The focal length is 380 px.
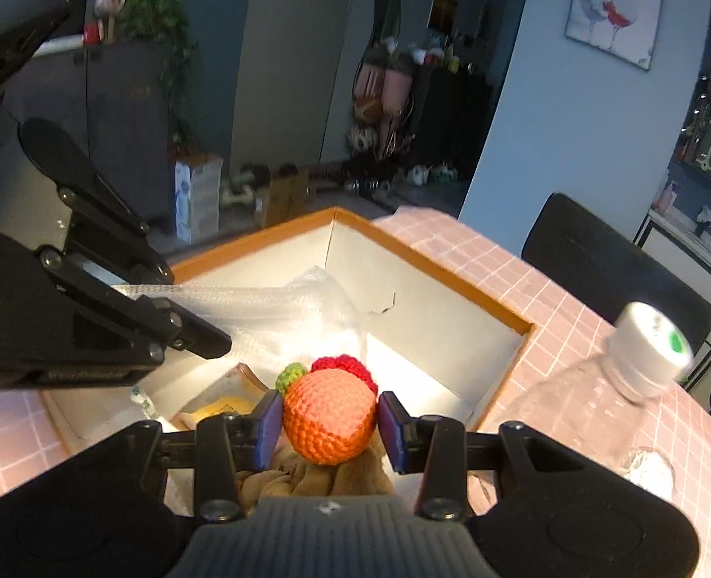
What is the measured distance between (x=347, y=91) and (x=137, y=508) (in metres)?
2.88

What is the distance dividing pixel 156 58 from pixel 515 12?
3.69 m

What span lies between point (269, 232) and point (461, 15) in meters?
3.69

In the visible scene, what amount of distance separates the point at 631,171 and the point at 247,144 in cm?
212.5

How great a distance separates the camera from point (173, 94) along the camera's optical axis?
1.37 m

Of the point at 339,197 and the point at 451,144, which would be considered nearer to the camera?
the point at 339,197

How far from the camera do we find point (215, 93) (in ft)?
5.89

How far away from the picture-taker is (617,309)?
1.881ft

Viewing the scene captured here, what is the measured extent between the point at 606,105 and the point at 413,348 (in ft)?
5.72

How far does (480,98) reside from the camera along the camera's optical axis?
10.267 feet

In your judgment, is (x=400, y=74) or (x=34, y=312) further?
(x=400, y=74)

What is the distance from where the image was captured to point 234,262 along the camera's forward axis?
285 mm

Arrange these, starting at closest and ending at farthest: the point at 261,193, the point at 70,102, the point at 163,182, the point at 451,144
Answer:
1. the point at 70,102
2. the point at 163,182
3. the point at 261,193
4. the point at 451,144

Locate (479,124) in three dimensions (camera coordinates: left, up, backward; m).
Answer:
(-1.179, 1.555, -3.236)

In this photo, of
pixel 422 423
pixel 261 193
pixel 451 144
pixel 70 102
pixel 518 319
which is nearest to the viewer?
pixel 422 423

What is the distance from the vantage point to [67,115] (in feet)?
3.52

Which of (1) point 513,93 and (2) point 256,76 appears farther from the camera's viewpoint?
(2) point 256,76

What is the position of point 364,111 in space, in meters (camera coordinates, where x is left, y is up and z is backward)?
(-0.075, 1.297, -2.576)

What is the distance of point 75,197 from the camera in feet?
0.38

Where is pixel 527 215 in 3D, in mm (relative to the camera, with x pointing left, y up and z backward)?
(-901, 390, -1829)

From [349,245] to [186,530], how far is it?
1.090 feet

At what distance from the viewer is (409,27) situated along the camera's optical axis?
2.50 m

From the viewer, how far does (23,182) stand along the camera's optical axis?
0.09 meters
